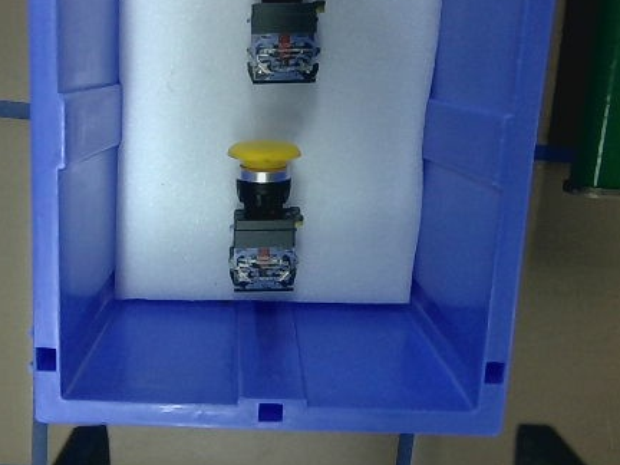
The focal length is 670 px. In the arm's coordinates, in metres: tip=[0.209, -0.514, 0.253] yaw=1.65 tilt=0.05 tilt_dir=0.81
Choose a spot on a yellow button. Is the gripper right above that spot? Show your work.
Yellow button: at (266, 218)
Going straight down, the gripper lands at: (281, 254)
Offset right in the picture ≈ -0.007 m
Offset up in the picture ≈ 0.020 m
Picture right, in the arm's axes = (cos(yaw), sin(yaw)) = (cos(1.65), sin(1.65)) = (-0.079, 0.997)
Picture up, in the arm's axes = (-sin(yaw), cos(yaw)) = (-0.997, -0.079)
Move = offset right × picture right + offset up × picture up = -0.007 × (-0.079, 0.997) + 0.020 × (-0.997, -0.079) = (-0.019, -0.009) m
Goal = tip + move = (0.209, -0.514) + (-0.019, -0.009) = (0.190, -0.523) m
Distance to move = √((-0.019)² + (-0.009)²) = 0.021 m
Lined up (within 0.02 m)? 0.021 ≥ 0.02, so no
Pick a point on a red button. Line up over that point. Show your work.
Red button: at (280, 3)
Going straight down, the gripper lands at: (281, 254)
Offset right in the picture ≈ 0.002 m
Offset up in the picture ≈ 0.128 m
Picture right, in the arm's axes = (cos(yaw), sin(yaw)) = (cos(1.65), sin(1.65)) = (-0.079, 0.997)
Picture up, in the arm's axes = (-sin(yaw), cos(yaw)) = (-0.997, -0.079)
Move = offset right × picture right + offset up × picture up = 0.002 × (-0.079, 0.997) + 0.128 × (-0.997, -0.079) = (-0.128, -0.008) m
Goal = tip + move = (0.209, -0.514) + (-0.128, -0.008) = (0.081, -0.522) m
Distance to move = √((-0.128)² + (-0.008)²) = 0.128 m
Lined up already (within 0.02 m)? 0.128 ≥ 0.02, so no
